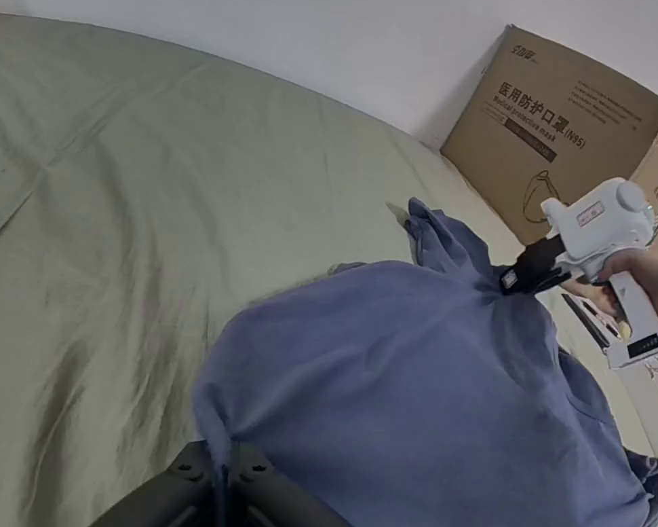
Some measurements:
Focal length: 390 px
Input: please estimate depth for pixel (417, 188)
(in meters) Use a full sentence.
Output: Pixel (417, 188) sits 0.693 m from the camera.
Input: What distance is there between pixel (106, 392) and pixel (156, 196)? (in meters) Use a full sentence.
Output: In the real scene, pixel (106, 392) and pixel (156, 196) are separated by 0.185 m, point to point.
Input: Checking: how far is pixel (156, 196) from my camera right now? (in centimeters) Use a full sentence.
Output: Measured from the camera, pixel (156, 196) is 29.2 cm away.
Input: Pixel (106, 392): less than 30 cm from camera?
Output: Yes
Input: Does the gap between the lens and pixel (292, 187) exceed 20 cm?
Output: Yes
